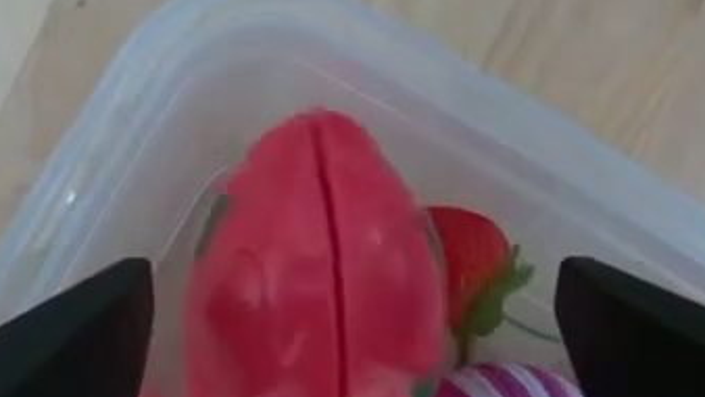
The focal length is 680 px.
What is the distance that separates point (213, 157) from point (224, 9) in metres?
0.034

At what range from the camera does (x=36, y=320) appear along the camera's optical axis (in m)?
0.078

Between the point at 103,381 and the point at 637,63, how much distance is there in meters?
0.149

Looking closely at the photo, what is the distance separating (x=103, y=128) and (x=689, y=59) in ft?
0.481

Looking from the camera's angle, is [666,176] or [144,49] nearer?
[144,49]

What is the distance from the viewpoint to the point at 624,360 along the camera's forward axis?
0.091 m

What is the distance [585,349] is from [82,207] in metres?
0.103

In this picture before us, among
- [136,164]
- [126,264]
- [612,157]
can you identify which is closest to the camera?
[126,264]

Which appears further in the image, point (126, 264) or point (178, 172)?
point (178, 172)

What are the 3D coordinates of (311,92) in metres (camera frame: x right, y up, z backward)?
(-0.010, 0.024, -0.154)

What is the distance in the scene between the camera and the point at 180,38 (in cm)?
14.8

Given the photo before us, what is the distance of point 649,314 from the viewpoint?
0.086 meters

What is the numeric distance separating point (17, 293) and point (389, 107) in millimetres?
93

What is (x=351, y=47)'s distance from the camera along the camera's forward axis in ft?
0.514

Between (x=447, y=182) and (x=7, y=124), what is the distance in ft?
0.329

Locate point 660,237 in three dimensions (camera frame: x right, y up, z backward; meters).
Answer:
(0.077, -0.010, -0.177)

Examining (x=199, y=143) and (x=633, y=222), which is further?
(x=633, y=222)

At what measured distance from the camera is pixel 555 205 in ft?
0.557

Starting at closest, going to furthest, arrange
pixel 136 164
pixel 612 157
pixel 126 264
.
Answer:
pixel 126 264
pixel 136 164
pixel 612 157

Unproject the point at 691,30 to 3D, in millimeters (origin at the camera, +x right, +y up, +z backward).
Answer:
(87, 43, -179)

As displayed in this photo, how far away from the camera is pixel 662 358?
8.4cm

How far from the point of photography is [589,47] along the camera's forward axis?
0.172 m

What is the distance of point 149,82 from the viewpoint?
0.146 m
